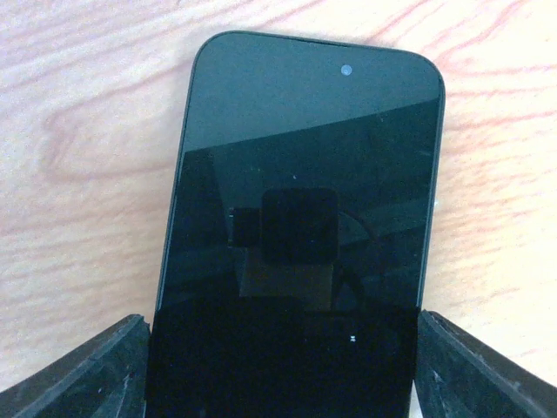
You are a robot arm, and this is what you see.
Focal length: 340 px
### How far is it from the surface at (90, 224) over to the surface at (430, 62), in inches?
Close to 4.4 in.

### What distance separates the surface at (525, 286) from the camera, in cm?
About 9.7 cm from the camera.

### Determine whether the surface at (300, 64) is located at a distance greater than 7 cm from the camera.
yes

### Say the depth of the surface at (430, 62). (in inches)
Roughly 3.7 in from the viewpoint.

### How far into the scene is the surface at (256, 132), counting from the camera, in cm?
Approximately 9.4 cm.

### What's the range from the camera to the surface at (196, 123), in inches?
Roughly 3.7 in.

